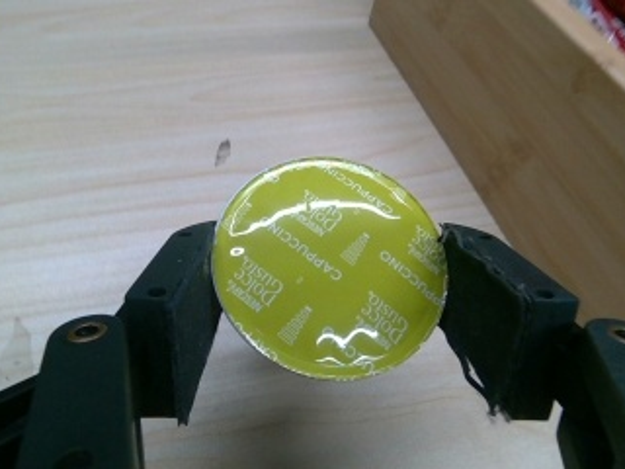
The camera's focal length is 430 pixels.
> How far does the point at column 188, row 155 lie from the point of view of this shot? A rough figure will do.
189 millimeters
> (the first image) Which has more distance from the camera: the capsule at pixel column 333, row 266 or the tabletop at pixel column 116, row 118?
the tabletop
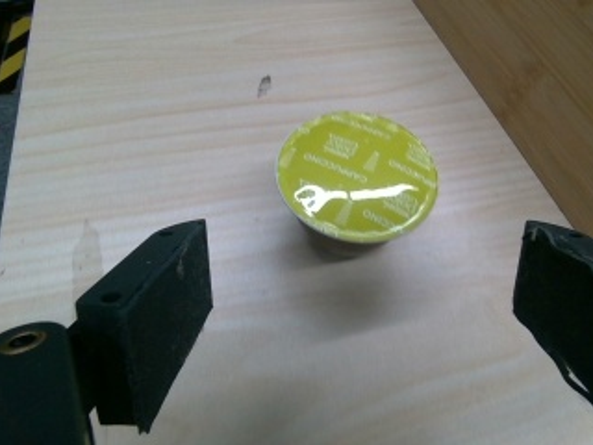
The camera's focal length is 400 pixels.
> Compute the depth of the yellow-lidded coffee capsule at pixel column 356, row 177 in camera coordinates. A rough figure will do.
120 millimeters
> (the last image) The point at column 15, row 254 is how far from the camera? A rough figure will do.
154 millimeters
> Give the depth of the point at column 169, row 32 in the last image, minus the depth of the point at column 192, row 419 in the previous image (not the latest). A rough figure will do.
97 millimeters
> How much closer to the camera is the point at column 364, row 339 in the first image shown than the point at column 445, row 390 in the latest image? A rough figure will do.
49 millimeters
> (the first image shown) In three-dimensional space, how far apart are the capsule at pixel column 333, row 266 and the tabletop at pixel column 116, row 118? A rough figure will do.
161 millimeters
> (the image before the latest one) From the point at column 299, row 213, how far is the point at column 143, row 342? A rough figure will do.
38 millimeters
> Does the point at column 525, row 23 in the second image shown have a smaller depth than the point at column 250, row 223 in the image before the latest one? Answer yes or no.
no
